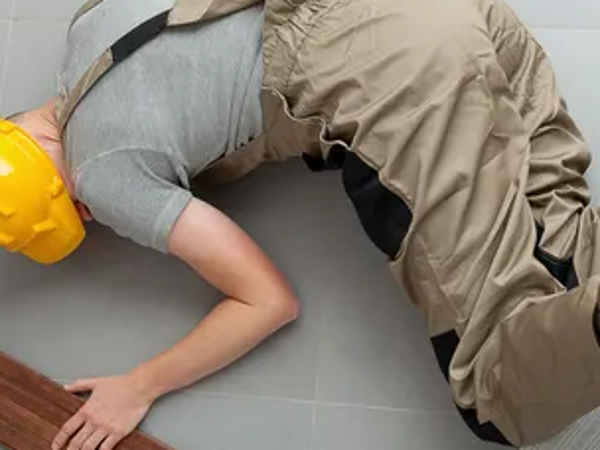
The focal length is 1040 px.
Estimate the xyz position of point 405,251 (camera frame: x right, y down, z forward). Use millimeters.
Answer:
(121, 30, 1186)

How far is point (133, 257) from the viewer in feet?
4.87

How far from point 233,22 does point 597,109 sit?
0.48 m

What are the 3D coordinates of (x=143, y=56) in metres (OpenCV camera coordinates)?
(-0.18, -0.20, 1.23)

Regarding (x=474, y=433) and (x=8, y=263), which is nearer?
(x=474, y=433)

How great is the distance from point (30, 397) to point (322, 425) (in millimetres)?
413

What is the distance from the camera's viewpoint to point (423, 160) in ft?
3.78

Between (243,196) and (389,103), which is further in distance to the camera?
(243,196)

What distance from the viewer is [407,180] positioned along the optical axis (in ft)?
3.84

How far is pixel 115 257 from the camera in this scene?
1.49 metres

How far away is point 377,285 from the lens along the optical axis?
139 cm

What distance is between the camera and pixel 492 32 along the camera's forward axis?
1.23 metres

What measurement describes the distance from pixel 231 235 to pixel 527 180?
37 cm

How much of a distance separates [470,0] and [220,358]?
0.56m

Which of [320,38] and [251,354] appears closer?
[320,38]

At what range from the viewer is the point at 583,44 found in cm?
135

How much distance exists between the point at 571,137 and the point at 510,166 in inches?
5.0

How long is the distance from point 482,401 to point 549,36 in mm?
515

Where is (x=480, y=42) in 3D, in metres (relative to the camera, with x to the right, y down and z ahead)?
(0.21, -0.21, 1.18)

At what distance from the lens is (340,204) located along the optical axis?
4.66 ft

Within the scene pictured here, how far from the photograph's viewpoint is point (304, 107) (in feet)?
4.01
